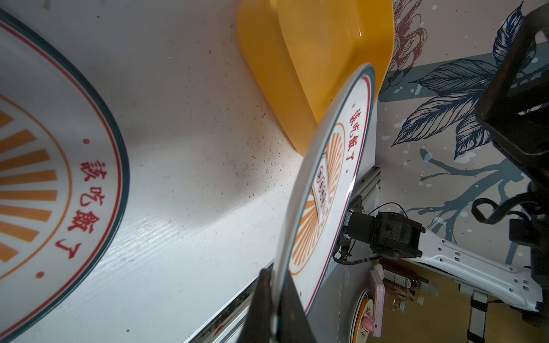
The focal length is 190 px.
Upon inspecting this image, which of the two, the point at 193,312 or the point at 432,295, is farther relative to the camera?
the point at 432,295

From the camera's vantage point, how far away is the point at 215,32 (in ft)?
0.64

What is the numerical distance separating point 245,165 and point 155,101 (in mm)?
113

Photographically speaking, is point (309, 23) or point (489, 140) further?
point (489, 140)

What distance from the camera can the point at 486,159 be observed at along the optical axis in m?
0.51

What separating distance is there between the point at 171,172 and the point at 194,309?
0.14m

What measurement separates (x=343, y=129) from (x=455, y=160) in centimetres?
63.7

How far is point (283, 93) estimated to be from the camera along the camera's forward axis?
0.21 meters

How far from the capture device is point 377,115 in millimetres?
673

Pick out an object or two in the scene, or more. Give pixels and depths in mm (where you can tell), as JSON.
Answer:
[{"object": "orange sunburst plate", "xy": [326, 183], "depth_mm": 141}, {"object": "yellow plastic bin", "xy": [296, 59]}]

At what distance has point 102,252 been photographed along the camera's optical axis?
5.30 inches

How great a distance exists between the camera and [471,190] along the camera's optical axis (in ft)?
1.80

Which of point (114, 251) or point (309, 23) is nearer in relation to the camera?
point (114, 251)

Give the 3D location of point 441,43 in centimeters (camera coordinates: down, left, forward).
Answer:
(-31.2, -45.0, 51.4)

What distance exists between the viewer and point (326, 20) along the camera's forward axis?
1.101 ft

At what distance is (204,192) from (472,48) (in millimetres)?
699

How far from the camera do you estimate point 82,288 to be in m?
0.14

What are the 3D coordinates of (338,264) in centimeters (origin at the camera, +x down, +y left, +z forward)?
(23.5, -16.9, 49.9)
